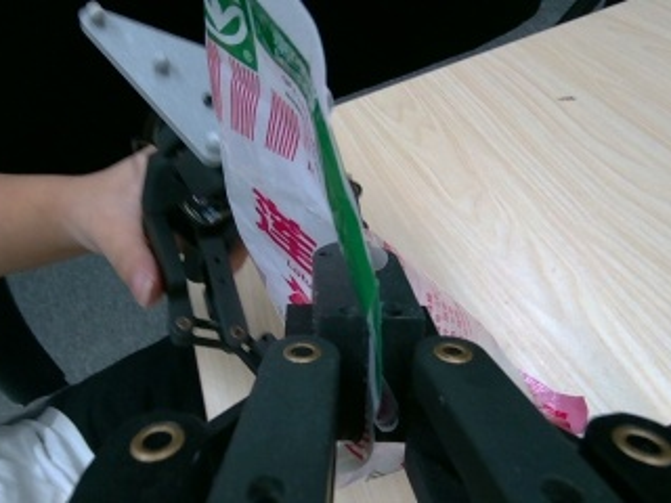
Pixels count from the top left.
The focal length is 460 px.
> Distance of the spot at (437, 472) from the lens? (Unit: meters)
0.071
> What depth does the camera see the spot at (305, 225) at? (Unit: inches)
4.6
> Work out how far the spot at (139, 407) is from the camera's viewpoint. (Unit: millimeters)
386
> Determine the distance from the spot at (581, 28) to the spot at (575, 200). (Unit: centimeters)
24.9
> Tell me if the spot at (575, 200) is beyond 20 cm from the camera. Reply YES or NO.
YES
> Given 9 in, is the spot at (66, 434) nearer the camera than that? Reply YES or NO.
NO
